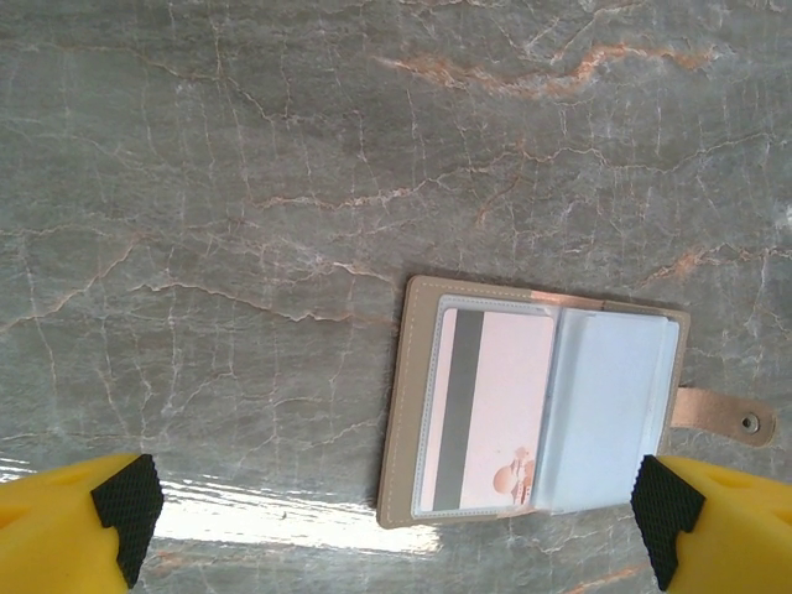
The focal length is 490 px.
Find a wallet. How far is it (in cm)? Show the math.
Position in the image: (535, 396)
Edges: (570, 511), (596, 300)
Apparent span = √((596 − 570)² + (511 − 300)²) = 213 px
Actual span ≈ 10.1 cm
Distance from the camera = focal length × actual span ÷ apparent span = 490 × 10.1 ÷ 213 = 23.2 cm
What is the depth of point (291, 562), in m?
0.193
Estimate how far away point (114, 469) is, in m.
0.082
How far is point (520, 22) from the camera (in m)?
0.201
